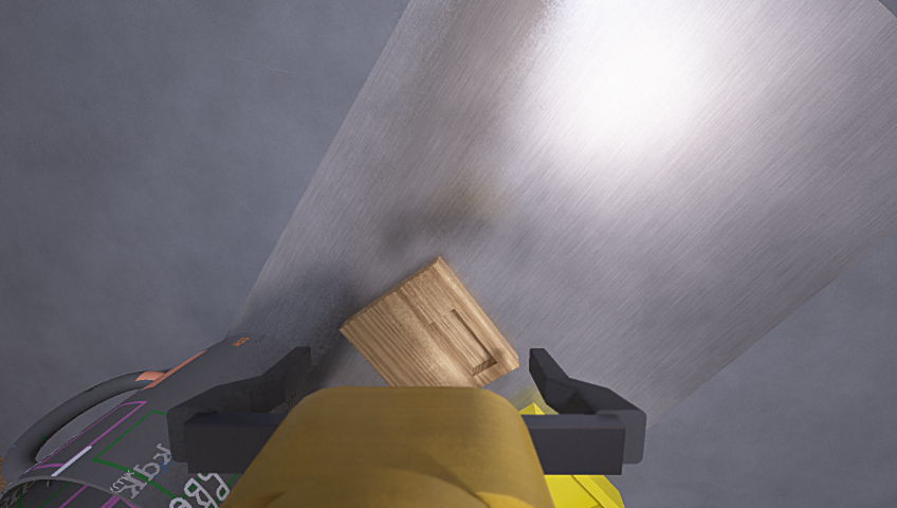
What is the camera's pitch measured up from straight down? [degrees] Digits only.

20

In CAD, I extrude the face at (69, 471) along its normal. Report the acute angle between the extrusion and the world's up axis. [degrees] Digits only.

89

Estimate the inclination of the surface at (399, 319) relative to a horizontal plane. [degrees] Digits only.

0

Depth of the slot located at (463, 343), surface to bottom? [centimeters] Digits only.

1

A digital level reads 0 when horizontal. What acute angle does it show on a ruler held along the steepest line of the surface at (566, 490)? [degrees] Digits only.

0

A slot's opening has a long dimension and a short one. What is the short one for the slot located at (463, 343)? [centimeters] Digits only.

2

